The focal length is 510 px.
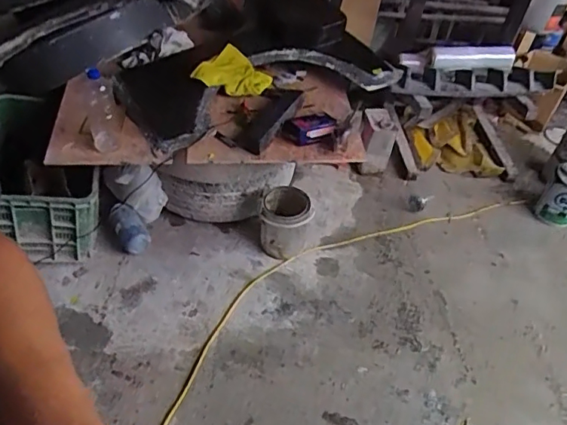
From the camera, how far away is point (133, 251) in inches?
69.96

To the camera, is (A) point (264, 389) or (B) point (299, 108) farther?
(B) point (299, 108)

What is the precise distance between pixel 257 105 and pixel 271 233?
45.8 cm

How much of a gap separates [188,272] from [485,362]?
1.029 meters

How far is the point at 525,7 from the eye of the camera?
2.046 meters

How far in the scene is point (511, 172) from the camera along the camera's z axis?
2241 millimetres

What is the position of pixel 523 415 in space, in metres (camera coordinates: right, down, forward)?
(0.712, 0.602, 1.511)

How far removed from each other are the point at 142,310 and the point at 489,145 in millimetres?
1691

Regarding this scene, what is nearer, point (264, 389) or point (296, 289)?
point (264, 389)

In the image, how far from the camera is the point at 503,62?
2055 millimetres

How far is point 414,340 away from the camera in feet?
5.423

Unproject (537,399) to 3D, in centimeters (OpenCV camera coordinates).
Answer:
(77.7, 57.0, 155.6)

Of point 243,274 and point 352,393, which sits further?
point 243,274

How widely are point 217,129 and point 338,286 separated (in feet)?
2.220

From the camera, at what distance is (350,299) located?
1.741 m

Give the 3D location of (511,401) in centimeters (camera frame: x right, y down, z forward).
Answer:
(68.9, 57.1, 154.1)

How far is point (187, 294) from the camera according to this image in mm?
1711

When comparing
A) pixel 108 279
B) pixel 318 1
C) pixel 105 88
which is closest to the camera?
pixel 105 88

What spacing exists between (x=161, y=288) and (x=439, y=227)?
1106 mm

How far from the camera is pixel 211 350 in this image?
1.566 m

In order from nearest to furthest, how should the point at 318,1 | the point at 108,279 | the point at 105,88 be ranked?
1. the point at 105,88
2. the point at 108,279
3. the point at 318,1

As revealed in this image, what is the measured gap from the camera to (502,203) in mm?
2102

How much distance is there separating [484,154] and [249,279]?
48.62 inches
